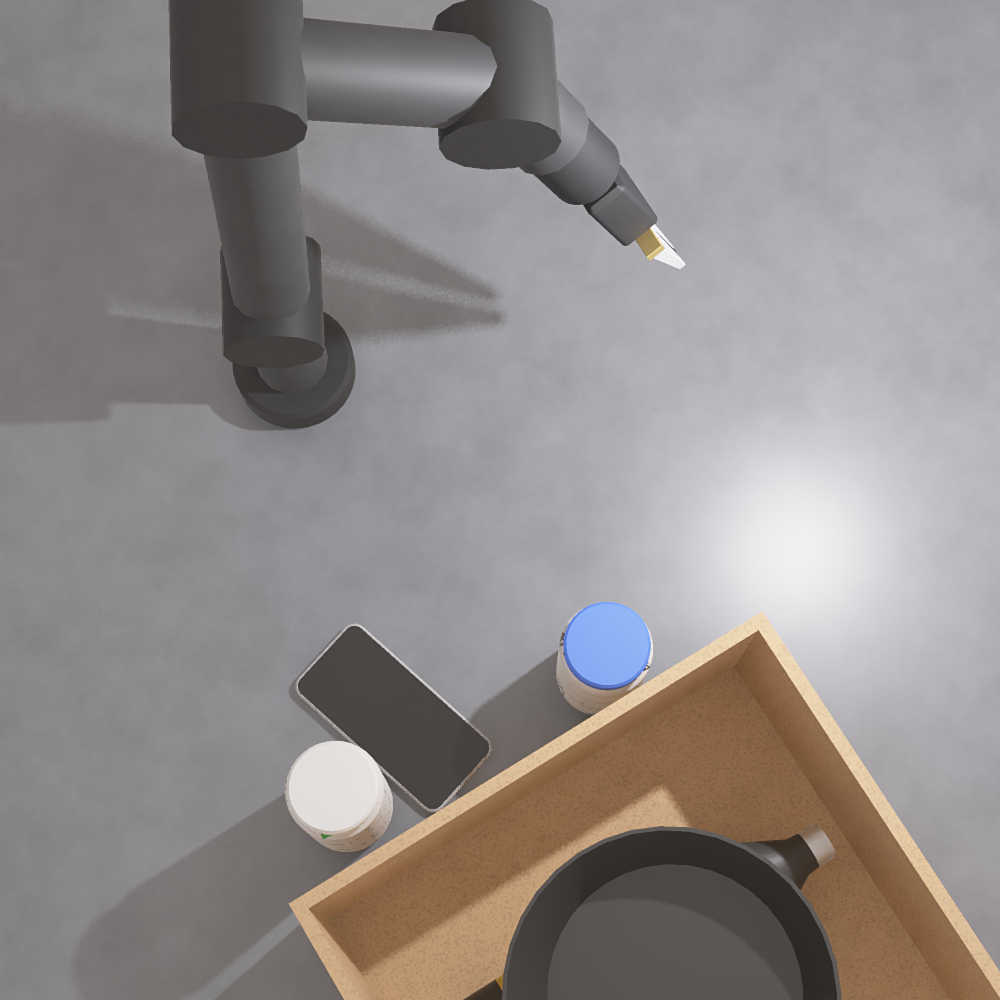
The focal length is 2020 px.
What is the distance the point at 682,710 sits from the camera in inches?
64.09

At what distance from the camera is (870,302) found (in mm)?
1713

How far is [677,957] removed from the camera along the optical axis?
1474 mm

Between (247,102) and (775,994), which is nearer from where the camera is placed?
(247,102)

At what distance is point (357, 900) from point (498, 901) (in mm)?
111

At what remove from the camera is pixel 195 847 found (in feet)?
5.27

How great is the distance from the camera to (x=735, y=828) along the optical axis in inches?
63.19

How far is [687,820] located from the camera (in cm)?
160.7

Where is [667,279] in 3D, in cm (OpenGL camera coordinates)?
(14.2, 18.7, -171.9)

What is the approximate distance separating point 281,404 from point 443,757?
31.7cm

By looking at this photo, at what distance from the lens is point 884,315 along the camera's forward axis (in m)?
1.71

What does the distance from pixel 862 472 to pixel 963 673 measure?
184 millimetres

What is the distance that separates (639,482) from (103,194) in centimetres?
52.4

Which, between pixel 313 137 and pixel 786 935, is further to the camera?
pixel 313 137

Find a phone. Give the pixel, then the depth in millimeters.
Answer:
[394,717], 1622 millimeters

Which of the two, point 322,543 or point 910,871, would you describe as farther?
point 322,543

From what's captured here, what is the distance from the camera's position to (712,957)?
1.47m

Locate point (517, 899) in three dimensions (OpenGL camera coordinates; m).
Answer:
(0.014, -0.314, -1.593)
